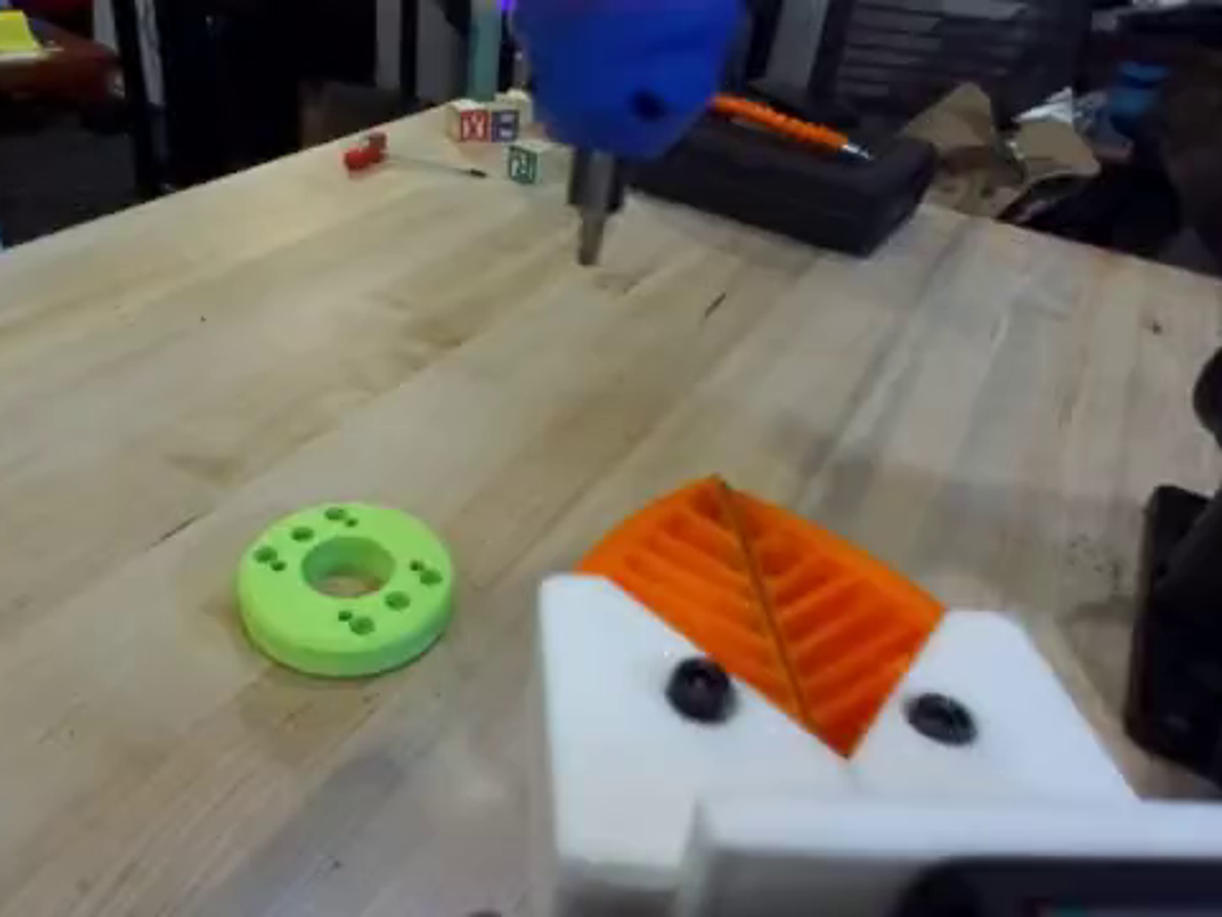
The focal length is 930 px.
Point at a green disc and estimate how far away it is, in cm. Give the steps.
Pixel: (344, 574)
Edges: (238, 589), (451, 589)
Span in pixels = 451 - 238 = 213 px
Physical span ≈ 8.5 cm
Depth = focal length · physical span / span in pixels = 930 · 8.5 / 213 = 37.1 cm
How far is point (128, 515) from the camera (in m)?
0.429
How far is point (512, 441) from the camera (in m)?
0.501
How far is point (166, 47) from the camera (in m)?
2.388
